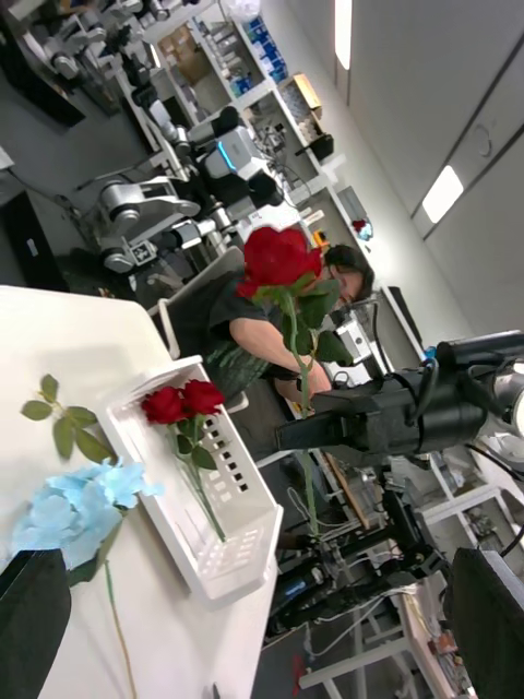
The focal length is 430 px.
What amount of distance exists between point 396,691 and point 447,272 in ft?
15.160

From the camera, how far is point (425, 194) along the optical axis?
4982 mm

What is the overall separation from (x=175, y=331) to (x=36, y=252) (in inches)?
41.06

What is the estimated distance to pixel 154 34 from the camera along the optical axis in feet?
18.114

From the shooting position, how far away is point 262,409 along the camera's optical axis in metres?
4.766

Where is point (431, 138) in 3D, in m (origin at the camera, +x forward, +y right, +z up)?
(4.161, 1.687, 2.078)

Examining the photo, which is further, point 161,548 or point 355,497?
point 355,497

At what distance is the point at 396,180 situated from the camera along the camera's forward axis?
5497 mm

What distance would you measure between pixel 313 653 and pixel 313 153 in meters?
5.452

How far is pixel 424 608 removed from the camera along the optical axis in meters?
2.955

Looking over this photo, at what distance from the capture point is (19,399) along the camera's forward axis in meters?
0.534

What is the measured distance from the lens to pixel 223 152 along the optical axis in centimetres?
202.8

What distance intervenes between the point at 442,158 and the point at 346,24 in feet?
6.195

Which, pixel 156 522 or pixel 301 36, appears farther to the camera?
pixel 301 36

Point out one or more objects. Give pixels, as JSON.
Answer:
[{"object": "held red flower", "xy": [278, 257]}]

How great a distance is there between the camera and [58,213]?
219.5cm

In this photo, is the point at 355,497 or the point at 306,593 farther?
the point at 355,497

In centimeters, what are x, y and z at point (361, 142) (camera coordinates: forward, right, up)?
(572.4, 137.5, 279.2)
